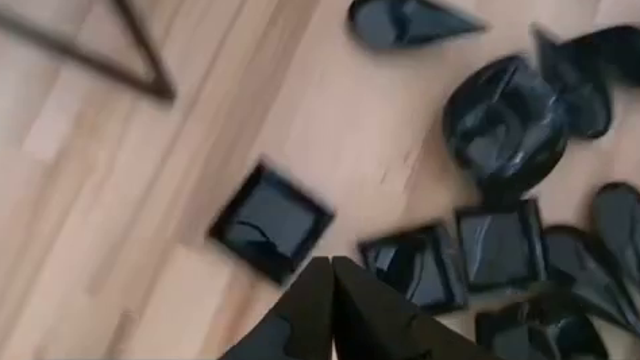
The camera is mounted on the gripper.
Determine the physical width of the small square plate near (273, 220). 0.062 m
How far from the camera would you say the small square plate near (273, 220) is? 0.288 m
